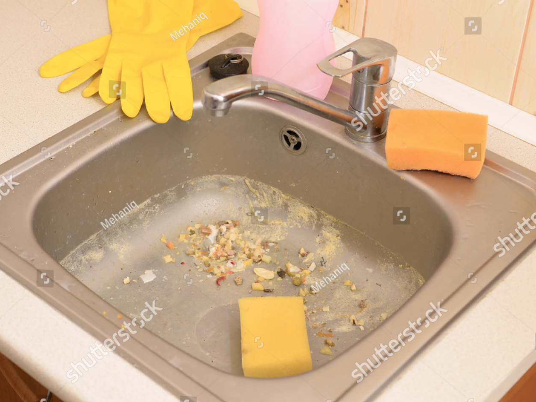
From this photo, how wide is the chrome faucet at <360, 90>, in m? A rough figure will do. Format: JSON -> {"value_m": 0.06}
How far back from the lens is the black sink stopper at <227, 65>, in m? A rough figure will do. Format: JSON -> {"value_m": 0.97}
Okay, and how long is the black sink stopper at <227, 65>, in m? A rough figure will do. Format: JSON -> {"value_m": 0.04}
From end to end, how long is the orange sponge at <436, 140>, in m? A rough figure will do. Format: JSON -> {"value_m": 0.09}
